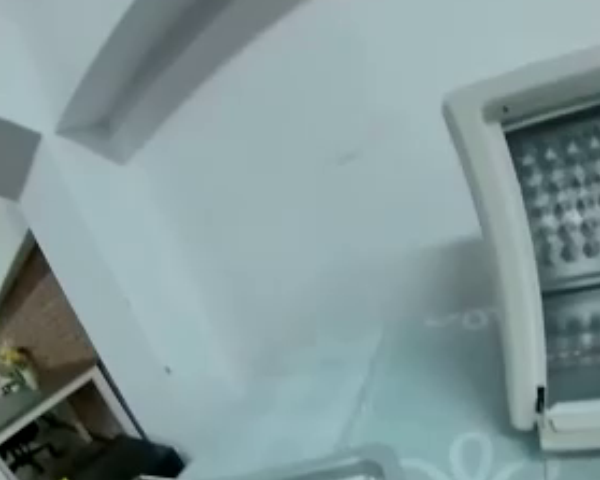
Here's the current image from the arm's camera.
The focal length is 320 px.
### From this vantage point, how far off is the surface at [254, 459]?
The surface at [254, 459] sits about 32.4 cm away.

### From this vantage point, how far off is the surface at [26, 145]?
The surface at [26, 145] sits about 72.9 cm away.

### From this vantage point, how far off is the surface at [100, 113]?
The surface at [100, 113] sits about 80.6 cm away.

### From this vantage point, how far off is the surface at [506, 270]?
The surface at [506, 270] sits about 21.6 cm away.

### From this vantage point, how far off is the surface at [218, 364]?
The surface at [218, 364] sits about 92.3 cm away.

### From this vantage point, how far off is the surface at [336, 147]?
The surface at [336, 147] sits about 63.9 cm away.

